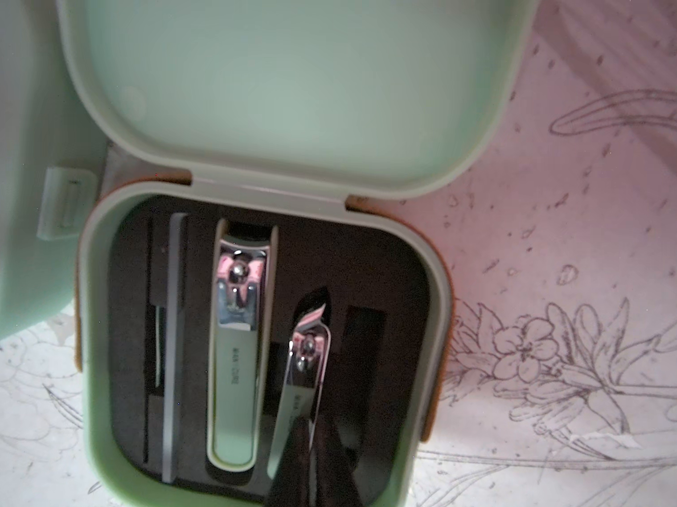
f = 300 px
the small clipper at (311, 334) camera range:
9 cm
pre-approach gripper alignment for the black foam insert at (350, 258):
right: 1 cm and up: 5 cm
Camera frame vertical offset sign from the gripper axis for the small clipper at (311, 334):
up
